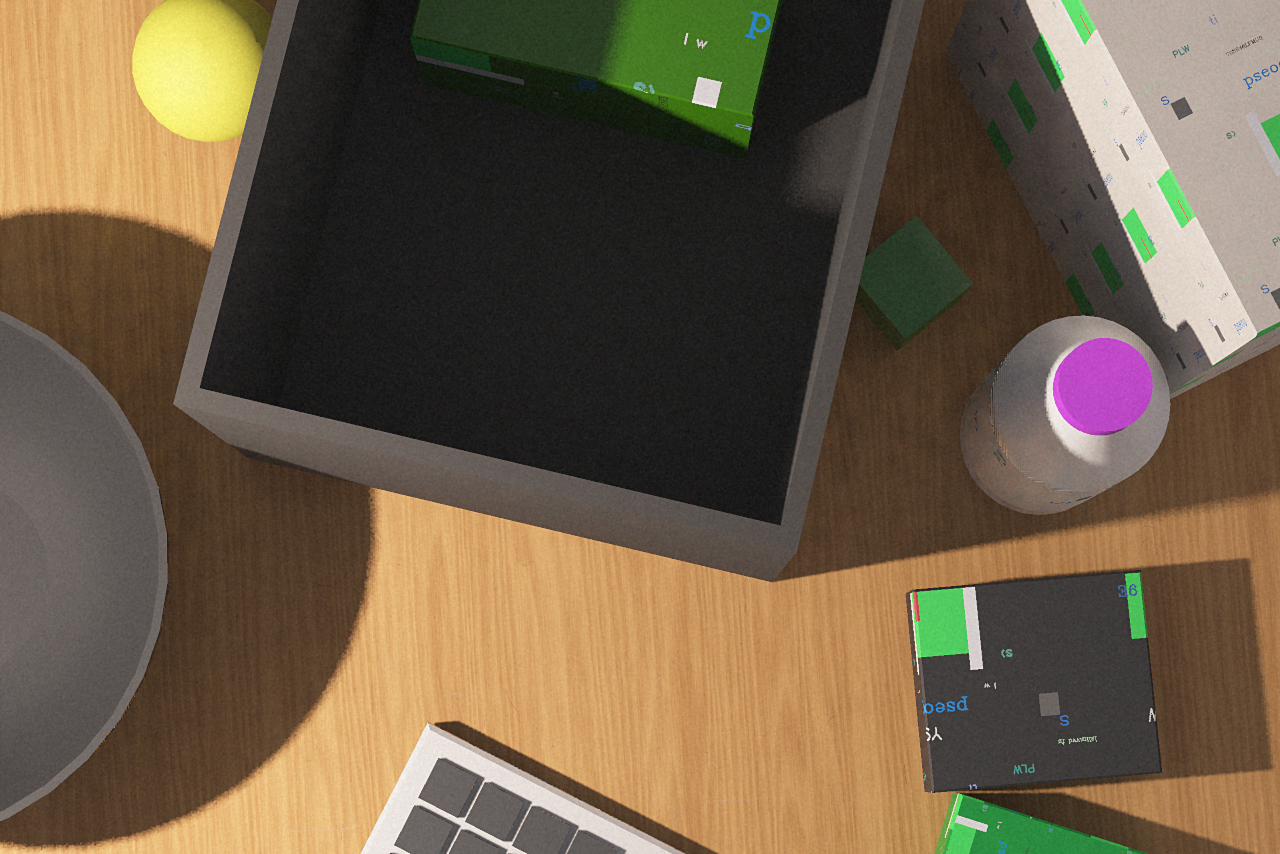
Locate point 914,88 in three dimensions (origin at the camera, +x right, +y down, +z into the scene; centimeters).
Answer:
(10.3, -12.8, 107.4)

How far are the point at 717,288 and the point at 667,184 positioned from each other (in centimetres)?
4.4

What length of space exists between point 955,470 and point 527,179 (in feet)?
0.634

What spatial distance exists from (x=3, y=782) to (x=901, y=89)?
39.9 centimetres

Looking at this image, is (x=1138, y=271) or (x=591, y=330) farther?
(x=591, y=330)

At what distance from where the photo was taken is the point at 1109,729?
1019 millimetres

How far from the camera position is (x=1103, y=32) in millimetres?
861

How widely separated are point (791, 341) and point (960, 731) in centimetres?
15.8

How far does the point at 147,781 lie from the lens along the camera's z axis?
104.6cm

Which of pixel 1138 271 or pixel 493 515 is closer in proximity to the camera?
pixel 1138 271

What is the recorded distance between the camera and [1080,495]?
3.199ft

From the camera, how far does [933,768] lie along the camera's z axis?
3.337 ft

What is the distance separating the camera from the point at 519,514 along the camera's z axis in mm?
1014

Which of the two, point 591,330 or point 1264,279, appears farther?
point 591,330

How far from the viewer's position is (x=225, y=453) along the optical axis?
1.059m

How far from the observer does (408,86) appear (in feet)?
3.515

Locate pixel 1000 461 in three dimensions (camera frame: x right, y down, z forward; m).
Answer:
(0.124, 0.012, 0.982)
